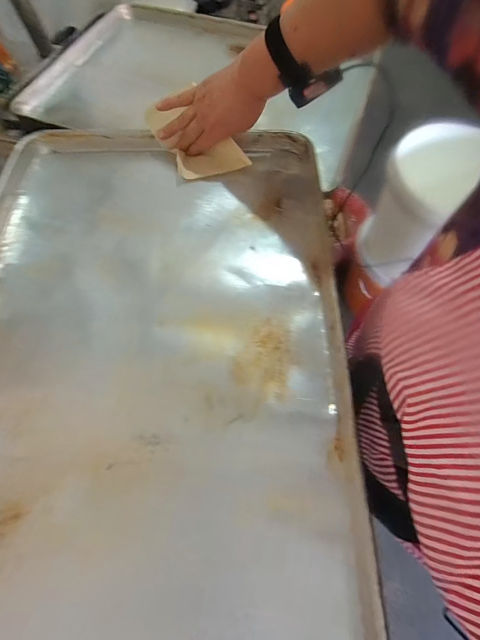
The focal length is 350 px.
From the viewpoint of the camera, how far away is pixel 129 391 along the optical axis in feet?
1.25

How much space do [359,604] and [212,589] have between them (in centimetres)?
11.6

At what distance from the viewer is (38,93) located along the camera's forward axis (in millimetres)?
613

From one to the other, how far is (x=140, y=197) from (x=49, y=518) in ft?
1.11

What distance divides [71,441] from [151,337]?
111 millimetres

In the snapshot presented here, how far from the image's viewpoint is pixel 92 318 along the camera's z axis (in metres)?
0.41

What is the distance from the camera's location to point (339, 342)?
14.36 inches

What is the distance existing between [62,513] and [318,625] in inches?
8.84

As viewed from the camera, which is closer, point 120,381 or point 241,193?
point 120,381

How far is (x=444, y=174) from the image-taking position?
869 millimetres

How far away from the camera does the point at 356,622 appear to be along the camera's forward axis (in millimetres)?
329

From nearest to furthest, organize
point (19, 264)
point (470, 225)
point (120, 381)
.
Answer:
point (470, 225)
point (120, 381)
point (19, 264)

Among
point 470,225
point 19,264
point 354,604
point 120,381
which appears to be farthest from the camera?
point 19,264

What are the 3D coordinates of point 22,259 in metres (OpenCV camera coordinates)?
(-0.255, -0.084, 0.437)

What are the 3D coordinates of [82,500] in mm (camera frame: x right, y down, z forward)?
(-131, 140, 365)

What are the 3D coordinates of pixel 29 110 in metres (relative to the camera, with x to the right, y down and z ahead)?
(-0.383, -0.392, 0.602)

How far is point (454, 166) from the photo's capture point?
2.764 feet

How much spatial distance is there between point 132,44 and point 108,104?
18.7 centimetres

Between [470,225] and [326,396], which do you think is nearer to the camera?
[470,225]

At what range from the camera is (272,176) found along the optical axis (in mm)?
459

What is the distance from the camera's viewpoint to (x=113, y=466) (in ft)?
1.22

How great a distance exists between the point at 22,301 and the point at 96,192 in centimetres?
16.0

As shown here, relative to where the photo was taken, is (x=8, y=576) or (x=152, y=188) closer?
(x=8, y=576)
